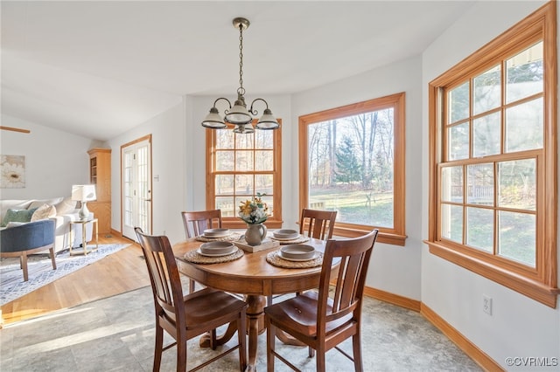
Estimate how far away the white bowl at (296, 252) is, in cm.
156.3
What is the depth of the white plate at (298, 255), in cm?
148.1
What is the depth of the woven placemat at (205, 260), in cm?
152.5
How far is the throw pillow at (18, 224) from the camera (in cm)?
337.7
